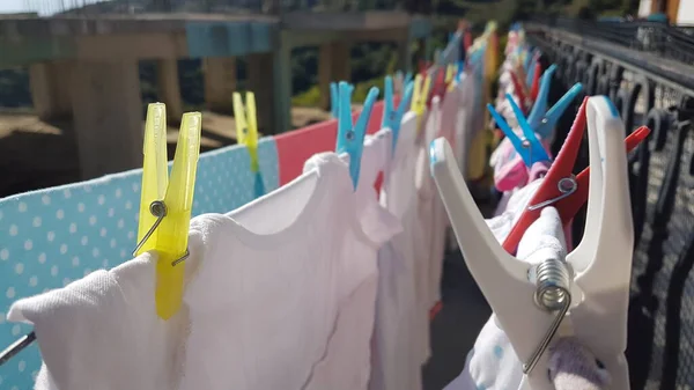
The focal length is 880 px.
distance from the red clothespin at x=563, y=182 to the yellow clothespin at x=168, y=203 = 0.16 m
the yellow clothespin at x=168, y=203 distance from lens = 0.31 m
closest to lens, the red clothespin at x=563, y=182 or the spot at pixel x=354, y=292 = the red clothespin at x=563, y=182
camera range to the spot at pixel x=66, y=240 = 0.37 m
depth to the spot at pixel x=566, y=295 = 0.29 m
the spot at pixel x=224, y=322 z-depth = 0.35 m
